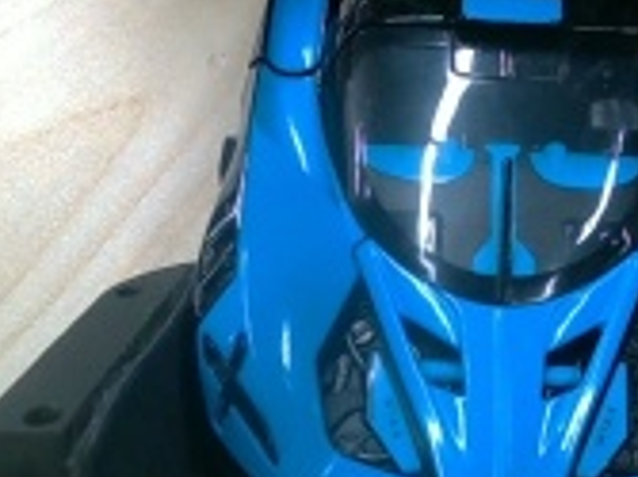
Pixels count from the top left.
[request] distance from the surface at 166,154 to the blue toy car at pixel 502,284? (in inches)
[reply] 2.7 in
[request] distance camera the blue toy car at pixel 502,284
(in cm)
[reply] 8.0 cm
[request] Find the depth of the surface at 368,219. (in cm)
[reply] 8.5 cm
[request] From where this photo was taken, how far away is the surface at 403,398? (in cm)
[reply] 7.7 cm
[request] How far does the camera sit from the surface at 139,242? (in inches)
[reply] 4.9 in
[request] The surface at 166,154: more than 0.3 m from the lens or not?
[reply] No
